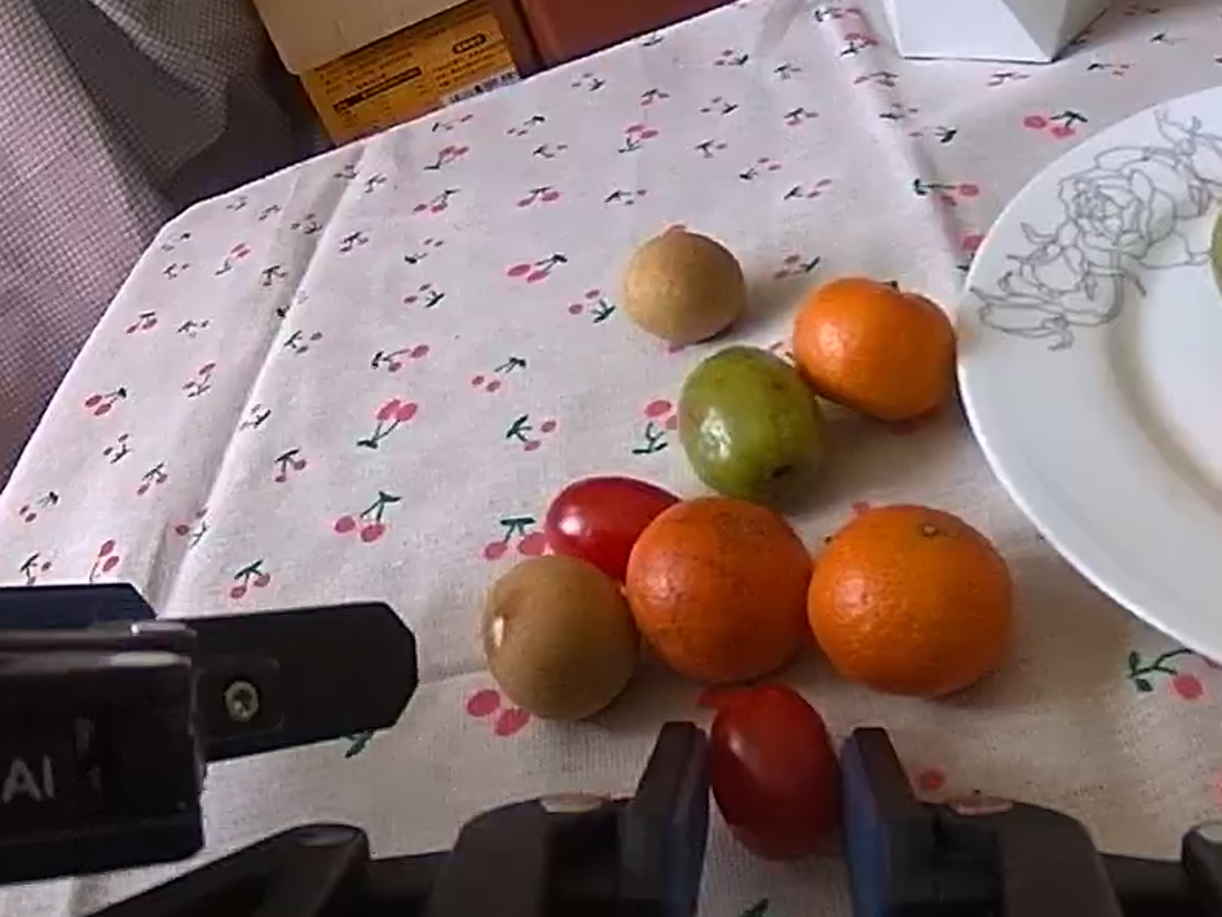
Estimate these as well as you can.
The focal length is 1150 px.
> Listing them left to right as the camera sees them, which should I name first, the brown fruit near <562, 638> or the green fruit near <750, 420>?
the brown fruit
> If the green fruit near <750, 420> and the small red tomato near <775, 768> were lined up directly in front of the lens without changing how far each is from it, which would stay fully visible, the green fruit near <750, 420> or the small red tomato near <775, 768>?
the small red tomato
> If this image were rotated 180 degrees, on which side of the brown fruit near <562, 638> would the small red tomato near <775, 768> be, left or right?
left
